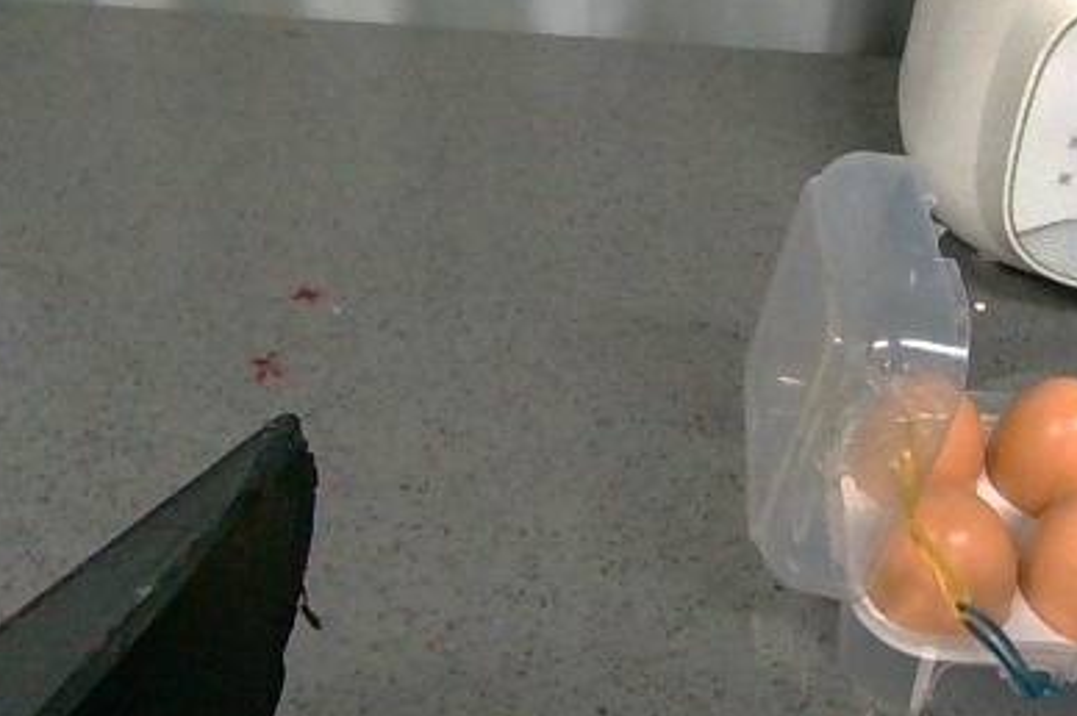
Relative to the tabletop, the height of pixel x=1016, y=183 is 6.7 cm.
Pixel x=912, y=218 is 12.9 cm above the tabletop.
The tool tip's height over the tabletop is 20.4 cm.
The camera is 27.5 cm above the tabletop.
